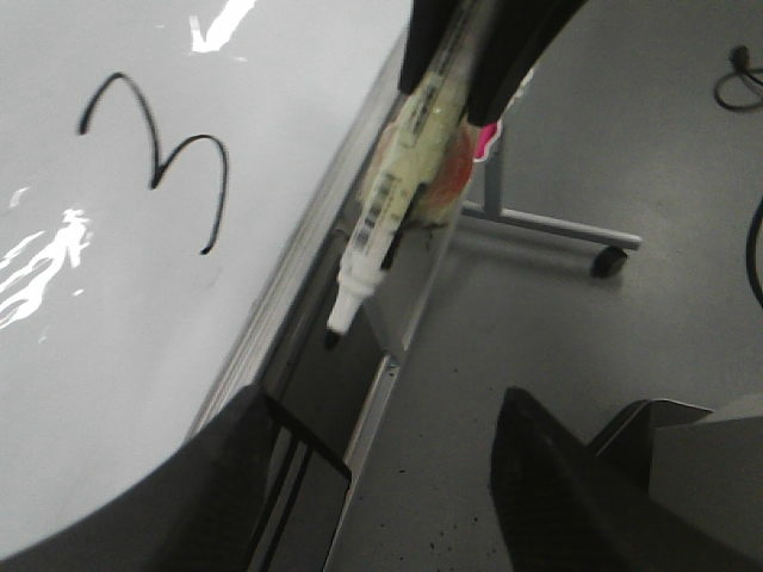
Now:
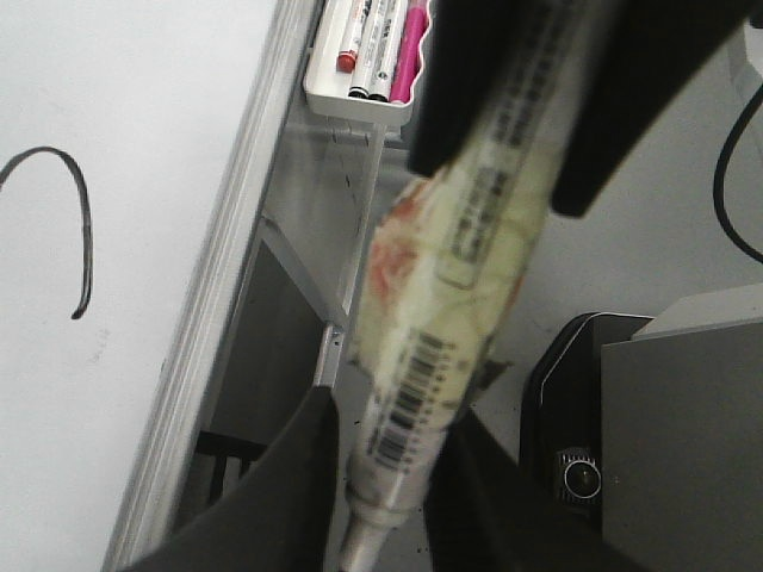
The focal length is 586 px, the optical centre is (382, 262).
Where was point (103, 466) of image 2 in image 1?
[201, 362]
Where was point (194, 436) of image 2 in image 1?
[267, 360]
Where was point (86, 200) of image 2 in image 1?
[226, 176]
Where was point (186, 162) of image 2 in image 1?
[295, 164]
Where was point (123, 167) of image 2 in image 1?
[252, 158]
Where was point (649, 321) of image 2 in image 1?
[708, 413]
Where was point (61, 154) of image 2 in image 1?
[217, 142]
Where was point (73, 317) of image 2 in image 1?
[201, 253]
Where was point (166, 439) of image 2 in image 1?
[247, 356]
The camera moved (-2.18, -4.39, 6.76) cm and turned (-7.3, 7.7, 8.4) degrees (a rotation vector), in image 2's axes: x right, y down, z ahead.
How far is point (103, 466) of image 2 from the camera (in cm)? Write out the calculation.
Match in image 1: (201, 362)
Lens distortion: small
Corrected for the turn = (201, 362) rotated by (7.3, -7.7, -8.4) degrees = (127, 322)
Disparity in y = 322 − 466 = -144 px
Pixels from centre = 322 − 262 = 60 px
Depth = (focal length × move down − pixels from centre × move ahead) ÷ disparity = (586 × (-4.39) − 60 × 6.76) ÷ (-144) = (-2572.54 − 405.6) ÷ (-144) = -2978.14 ÷ (-144) = 20.7 cm
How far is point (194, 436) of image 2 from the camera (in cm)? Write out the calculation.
Match in image 1: (267, 360)
Lens distortion: small
Corrected for the turn = (267, 360) rotated by (7.3, -7.7, -8.4) degrees = (196, 308)
Disparity in y = 308 − 436 = -128 px
Pixels from centre = 308 − 262 = 46 px
Depth = (focal length × move down − pixels from centre × move ahead) ÷ disparity = (586 × (-4.39) − 46 × 6.76) ÷ (-128) = (-2572.54 − 310.96) ÷ (-128) = -2883.5 ÷ (-128) = 22.5 cm
